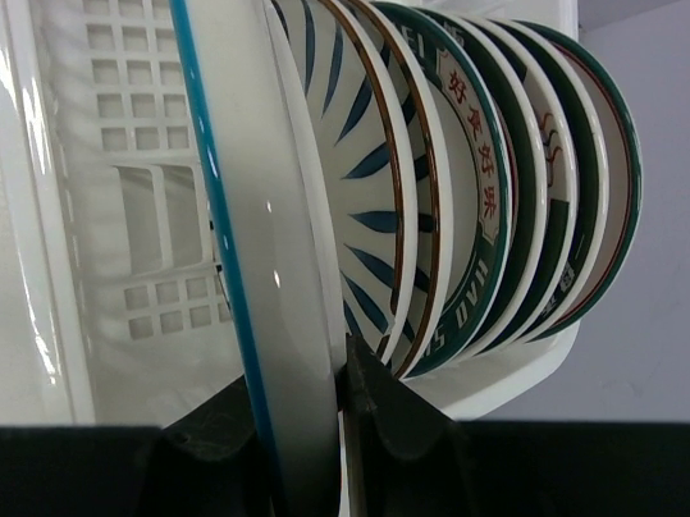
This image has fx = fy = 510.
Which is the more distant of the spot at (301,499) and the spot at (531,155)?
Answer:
the spot at (531,155)
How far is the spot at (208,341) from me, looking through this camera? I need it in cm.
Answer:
about 34.1 centimetres
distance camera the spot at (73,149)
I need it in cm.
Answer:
about 28.7 centimetres
